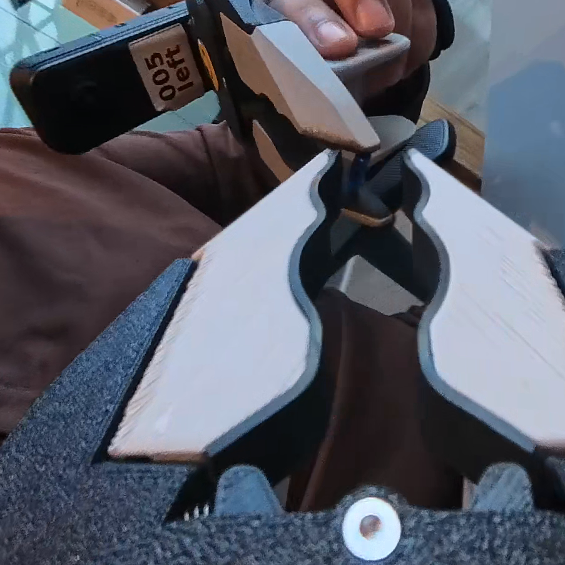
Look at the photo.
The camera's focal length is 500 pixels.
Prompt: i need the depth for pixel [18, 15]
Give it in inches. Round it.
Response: About 139 inches

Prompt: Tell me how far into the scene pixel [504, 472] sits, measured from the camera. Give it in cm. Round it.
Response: About 6 centimeters

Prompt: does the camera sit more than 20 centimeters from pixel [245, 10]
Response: No

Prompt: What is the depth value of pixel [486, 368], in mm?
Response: About 72 millimeters

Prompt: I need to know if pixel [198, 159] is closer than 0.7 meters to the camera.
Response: Yes

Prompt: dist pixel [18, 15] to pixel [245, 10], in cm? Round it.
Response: About 414 centimeters

